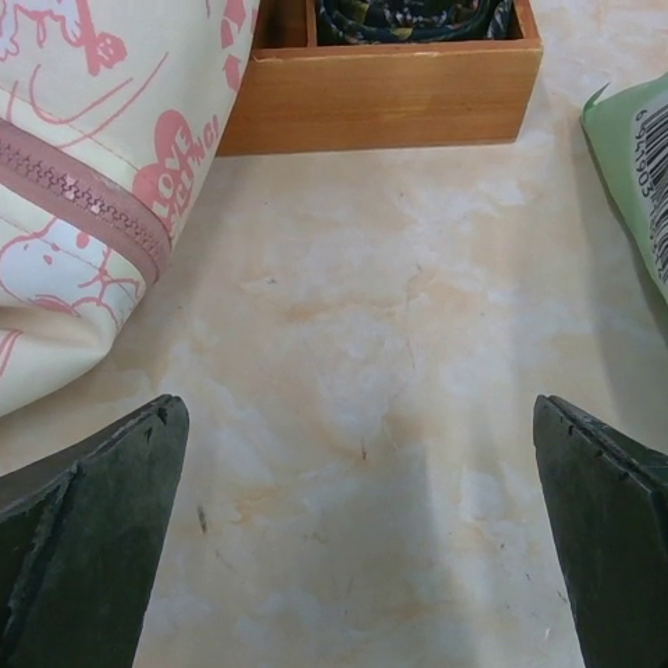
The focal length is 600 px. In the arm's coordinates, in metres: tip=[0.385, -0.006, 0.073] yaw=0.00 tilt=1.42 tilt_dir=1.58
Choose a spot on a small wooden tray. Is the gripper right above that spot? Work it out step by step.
Small wooden tray: pixel (386, 96)
Spot straight below the gripper: (362, 483)
Error right in the picture ≈ 0.010 m
Error up in the picture ≈ 0.148 m
Picture right, in the arm's axes = (cos(yaw), sin(yaw)) = (cos(0.00), sin(0.00)) = (1.000, 0.000)
Picture up, in the arm's axes = (-sin(yaw), cos(yaw)) = (0.000, 1.000)
Move = error right × picture right + error up × picture up = 0.010 × (1.000, 0.000) + 0.148 × (0.000, 1.000) = (0.010, 0.148) m
Target = tip + move = (0.385, -0.006) + (0.010, 0.148) = (0.395, 0.142) m
Distance to move = √(0.010² + 0.148²) = 0.148 m
Lined up (within 0.02 m)? 0.148 ≥ 0.02, so no
